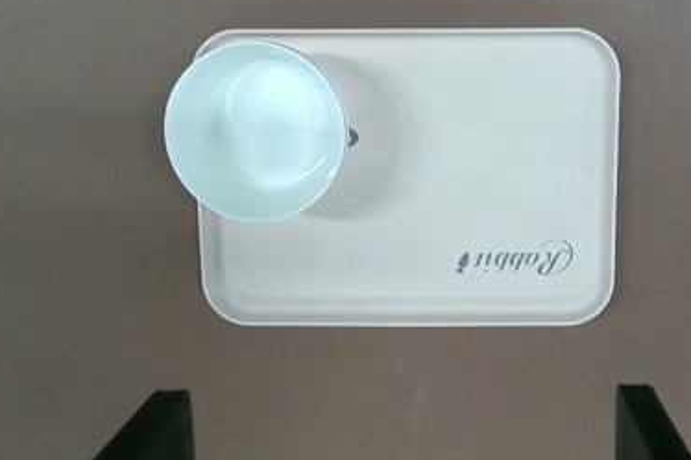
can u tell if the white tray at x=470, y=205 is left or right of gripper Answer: Right.
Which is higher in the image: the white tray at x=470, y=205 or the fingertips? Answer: The white tray at x=470, y=205.
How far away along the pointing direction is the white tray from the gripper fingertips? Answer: 36.3 cm.
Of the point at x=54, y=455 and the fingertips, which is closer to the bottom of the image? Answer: The point at x=54, y=455.
